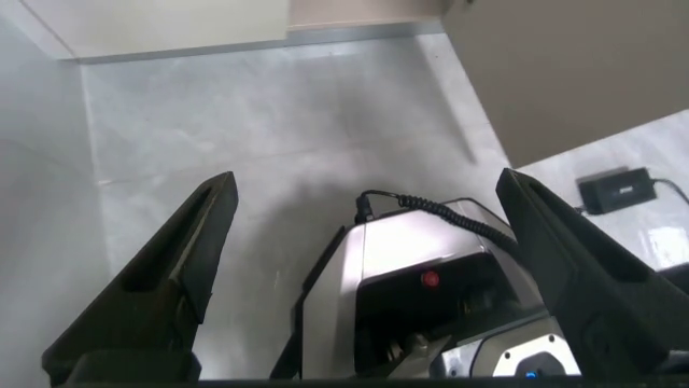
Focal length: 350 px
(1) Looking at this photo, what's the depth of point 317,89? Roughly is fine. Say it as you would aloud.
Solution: Eighty-nine centimetres.
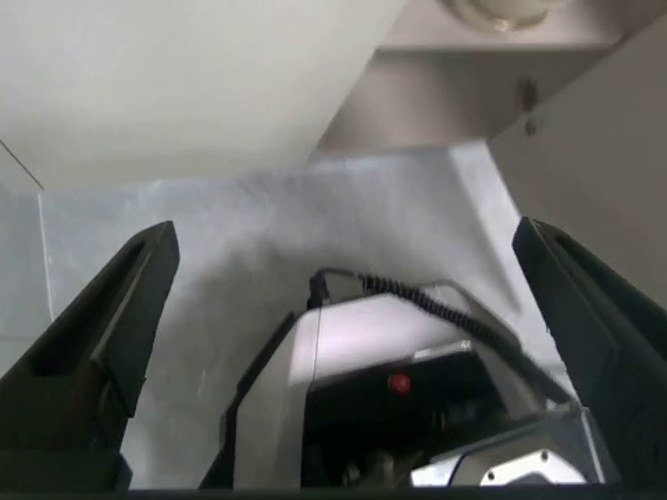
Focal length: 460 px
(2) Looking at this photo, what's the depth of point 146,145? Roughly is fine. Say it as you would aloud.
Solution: Fifty-six centimetres.
